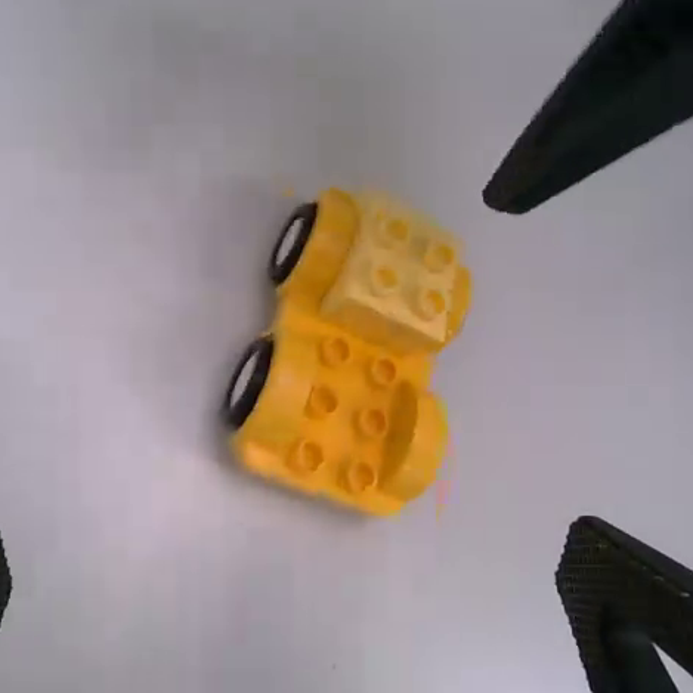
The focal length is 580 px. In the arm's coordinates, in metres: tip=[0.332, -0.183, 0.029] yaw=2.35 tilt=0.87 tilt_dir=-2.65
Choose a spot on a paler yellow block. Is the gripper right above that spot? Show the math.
Paler yellow block: pixel (395, 272)
Going straight down, the gripper lands at: (208, 557)
Gap right in the picture ≈ 0.041 m
Gap up in the picture ≈ 0.071 m
Picture right, in the arm's axes = (cos(yaw), sin(yaw)) = (cos(2.35), sin(2.35)) = (-0.703, 0.711)
Picture up, in the arm's axes = (-sin(yaw), cos(yaw)) = (-0.711, -0.703)
Move = gap right × picture right + gap up × picture up = 0.041 × (-0.703, 0.711) + 0.071 × (-0.711, -0.703) = (-0.079, -0.021) m
New position = tip + move = (0.332, -0.183) + (-0.079, -0.021) = (0.253, -0.204) m
Distance to move = √((-0.079)² + (-0.021)²) = 0.082 m
Lined up (within 0.02 m)? 0.082 ≥ 0.02, so no
